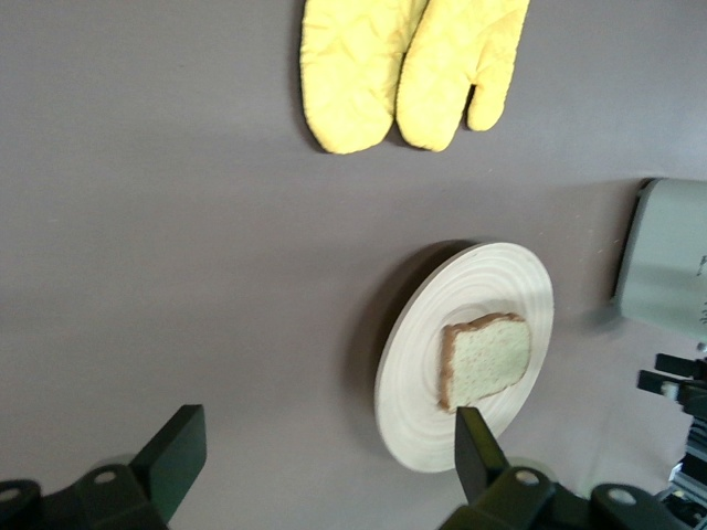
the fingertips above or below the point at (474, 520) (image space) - Above.
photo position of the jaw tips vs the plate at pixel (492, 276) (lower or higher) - Lower.
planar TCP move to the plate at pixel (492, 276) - Right: 17.4 cm, then up: 2.3 cm.
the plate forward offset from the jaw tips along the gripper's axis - 36.1 cm.
